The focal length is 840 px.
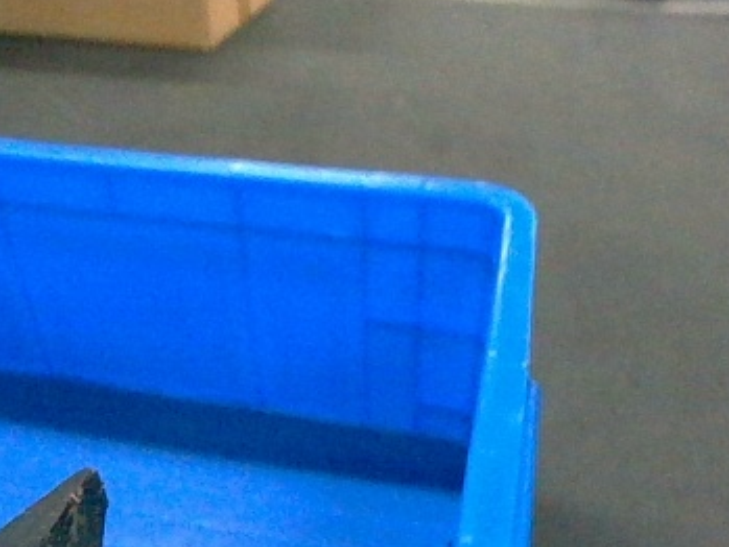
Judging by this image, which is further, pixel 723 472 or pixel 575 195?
pixel 575 195

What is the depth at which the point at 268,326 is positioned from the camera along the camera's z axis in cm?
45.5

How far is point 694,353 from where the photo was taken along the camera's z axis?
57.8cm

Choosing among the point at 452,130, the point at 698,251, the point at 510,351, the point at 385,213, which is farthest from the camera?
the point at 452,130

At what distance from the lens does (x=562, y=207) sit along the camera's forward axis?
0.761 m

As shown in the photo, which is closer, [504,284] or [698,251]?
[504,284]

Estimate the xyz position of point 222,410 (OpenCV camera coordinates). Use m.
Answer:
(-0.084, 0.082, 0.495)

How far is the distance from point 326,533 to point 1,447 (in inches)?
7.75

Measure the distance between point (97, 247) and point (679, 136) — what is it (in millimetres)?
663

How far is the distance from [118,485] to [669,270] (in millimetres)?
454

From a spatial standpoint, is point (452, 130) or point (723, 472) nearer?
point (723, 472)

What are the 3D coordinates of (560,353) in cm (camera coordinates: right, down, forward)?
(13.4, 5.6, 57.4)

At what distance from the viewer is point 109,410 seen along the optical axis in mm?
497

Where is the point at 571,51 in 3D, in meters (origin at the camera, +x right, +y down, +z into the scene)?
(0.272, -0.293, 1.119)

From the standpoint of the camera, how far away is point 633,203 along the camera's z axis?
0.770m

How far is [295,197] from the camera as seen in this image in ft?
1.341

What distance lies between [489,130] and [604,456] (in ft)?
1.617

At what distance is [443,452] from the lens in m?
0.466

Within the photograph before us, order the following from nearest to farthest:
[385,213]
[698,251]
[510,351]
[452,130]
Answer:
[510,351]
[385,213]
[698,251]
[452,130]

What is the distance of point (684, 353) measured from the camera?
22.73 inches

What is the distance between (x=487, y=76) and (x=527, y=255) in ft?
2.400

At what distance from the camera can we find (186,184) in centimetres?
41.7

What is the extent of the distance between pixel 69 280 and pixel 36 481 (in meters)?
0.112
